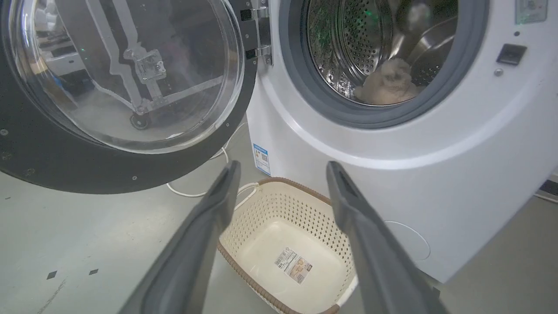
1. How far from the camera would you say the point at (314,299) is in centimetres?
46
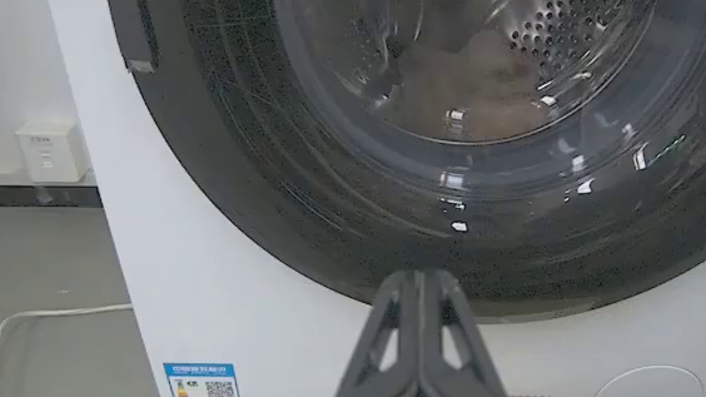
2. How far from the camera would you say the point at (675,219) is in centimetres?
43
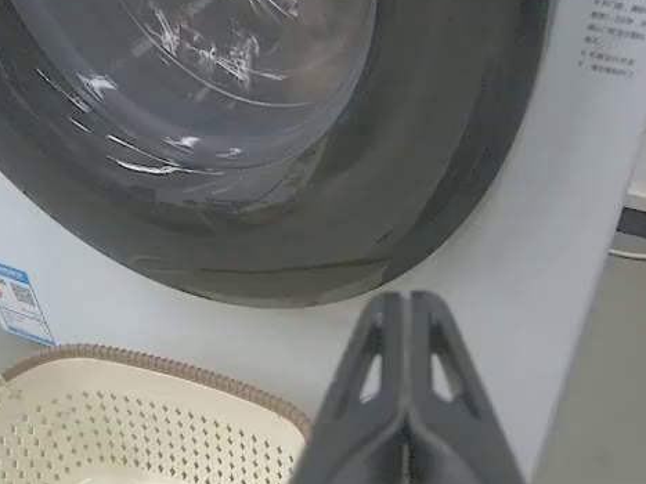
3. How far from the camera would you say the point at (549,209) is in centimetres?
41
